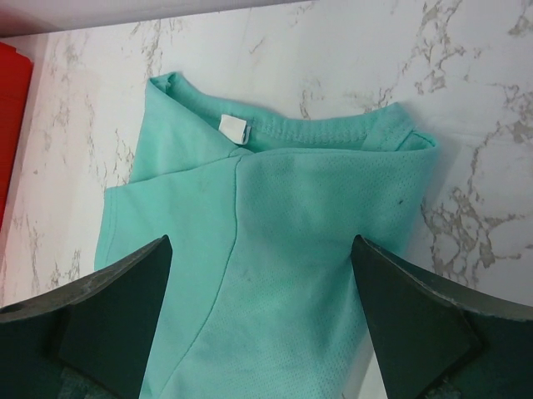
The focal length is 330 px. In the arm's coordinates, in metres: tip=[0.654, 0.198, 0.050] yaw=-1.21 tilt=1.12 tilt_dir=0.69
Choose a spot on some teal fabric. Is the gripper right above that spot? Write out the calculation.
Teal fabric: pixel (261, 319)
Going straight down, the gripper lands at: (283, 246)
Gap right in the image ≈ -0.015 m
Gap up in the image ≈ -0.038 m
Image right, in the arm's axes = (cos(yaw), sin(yaw)) = (cos(-1.21), sin(-1.21)) = (0.353, -0.936)
Image up, in the arm's axes = (-sin(yaw), cos(yaw)) = (0.936, 0.353)
Move = gap right × image right + gap up × image up = -0.015 × (0.353, -0.936) + (-0.038) × (0.936, 0.353) = (-0.041, 0.001) m
New position = tip + move = (0.654, 0.198) + (-0.041, 0.001) = (0.613, 0.199) m
Distance to move = √((-0.041)² + 0.001²) = 0.041 m
Lined up (within 0.02 m)? 0.041 ≥ 0.02, so no
